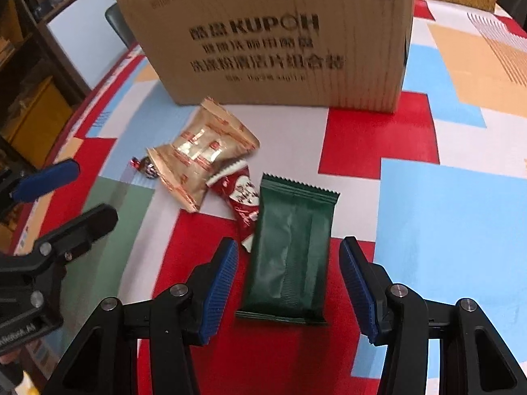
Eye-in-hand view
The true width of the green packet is 4.5 cm.
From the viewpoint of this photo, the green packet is 13.7 cm away.
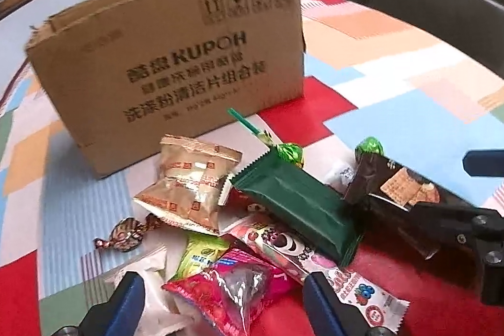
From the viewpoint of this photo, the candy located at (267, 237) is 18.2 cm away.
